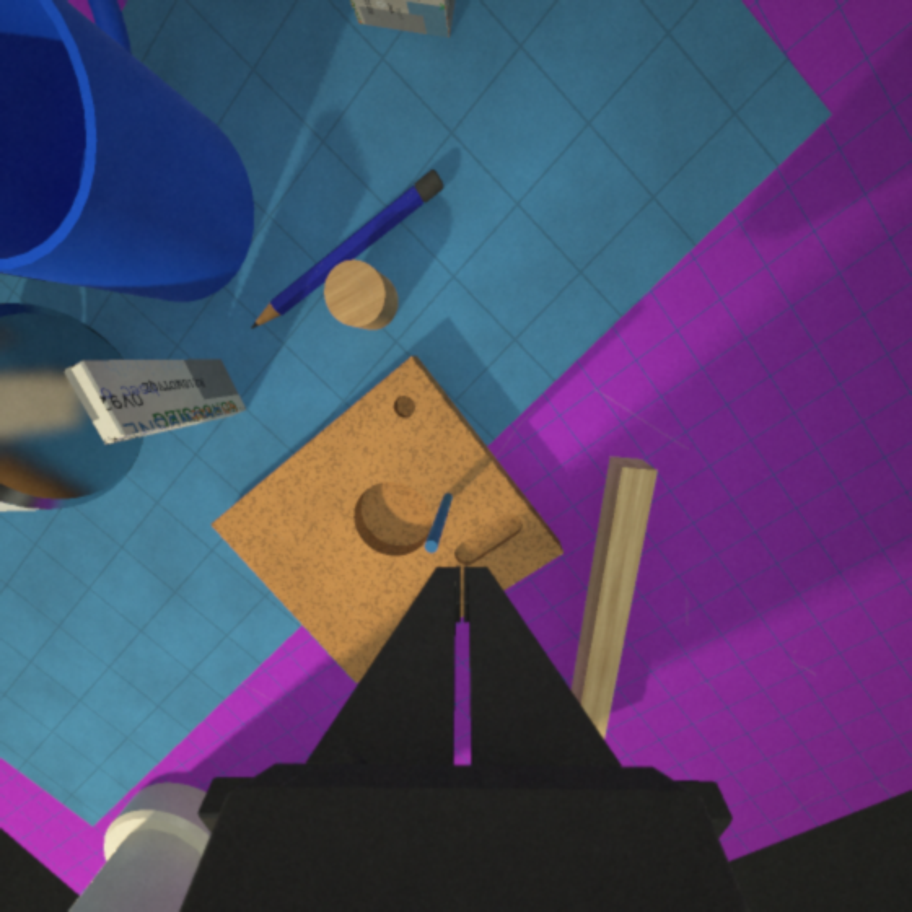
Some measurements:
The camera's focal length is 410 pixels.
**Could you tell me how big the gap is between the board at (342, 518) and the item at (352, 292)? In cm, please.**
2

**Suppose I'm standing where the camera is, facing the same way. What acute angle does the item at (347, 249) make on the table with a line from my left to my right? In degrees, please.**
33

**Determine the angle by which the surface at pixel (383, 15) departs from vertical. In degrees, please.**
0

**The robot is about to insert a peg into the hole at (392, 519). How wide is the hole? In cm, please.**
4

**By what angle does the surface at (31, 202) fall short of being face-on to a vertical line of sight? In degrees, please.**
90

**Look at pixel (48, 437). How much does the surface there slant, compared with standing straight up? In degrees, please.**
0

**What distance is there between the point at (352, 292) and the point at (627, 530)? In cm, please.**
16

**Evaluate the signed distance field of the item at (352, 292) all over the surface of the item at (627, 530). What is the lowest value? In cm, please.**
12

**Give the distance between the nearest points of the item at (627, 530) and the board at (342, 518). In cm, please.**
2

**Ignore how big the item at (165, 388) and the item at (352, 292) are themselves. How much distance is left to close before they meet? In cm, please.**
7

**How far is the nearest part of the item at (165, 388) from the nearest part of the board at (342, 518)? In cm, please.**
3

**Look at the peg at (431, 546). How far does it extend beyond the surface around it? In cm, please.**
5

